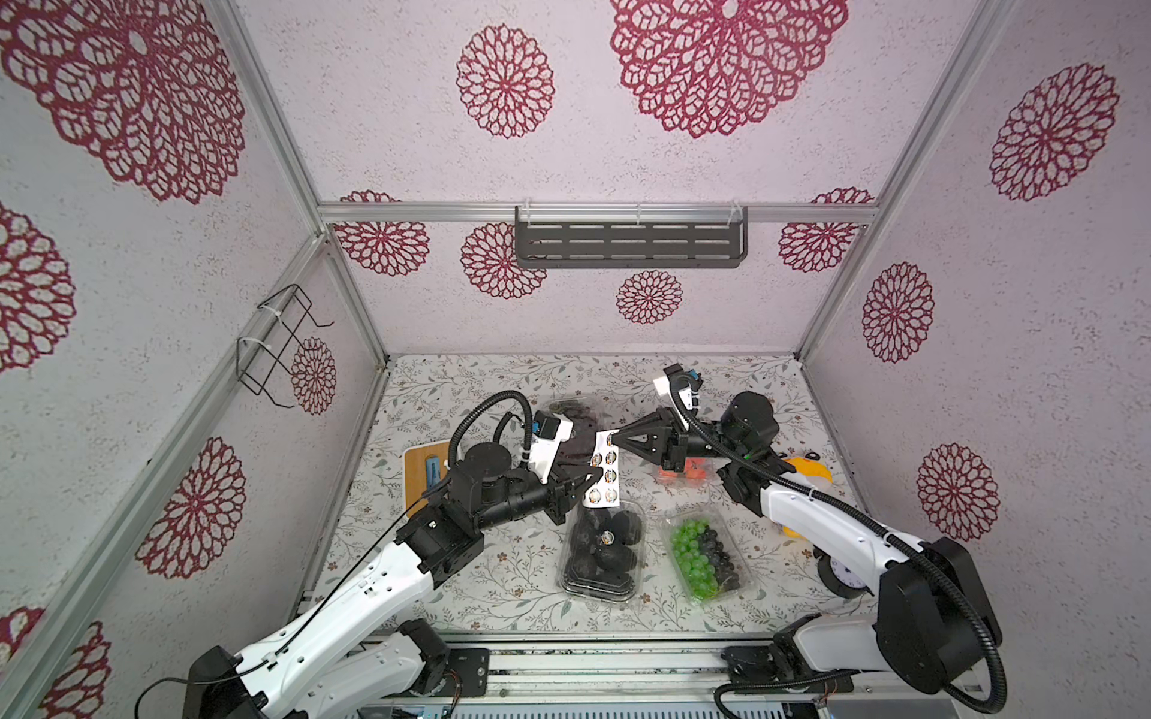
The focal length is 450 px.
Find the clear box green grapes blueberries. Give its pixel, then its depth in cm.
(709, 562), 83.2 cm
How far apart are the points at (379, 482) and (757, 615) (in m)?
0.82
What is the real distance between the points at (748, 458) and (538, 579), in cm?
47.1
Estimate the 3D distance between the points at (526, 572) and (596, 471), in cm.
33.3
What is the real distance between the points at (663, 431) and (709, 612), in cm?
40.8
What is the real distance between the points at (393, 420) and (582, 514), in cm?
54.6
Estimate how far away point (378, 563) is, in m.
0.49
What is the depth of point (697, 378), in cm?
64.5
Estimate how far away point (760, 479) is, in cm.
60.8
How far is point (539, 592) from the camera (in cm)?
84.2
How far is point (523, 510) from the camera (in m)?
0.59
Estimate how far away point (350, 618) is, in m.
0.45
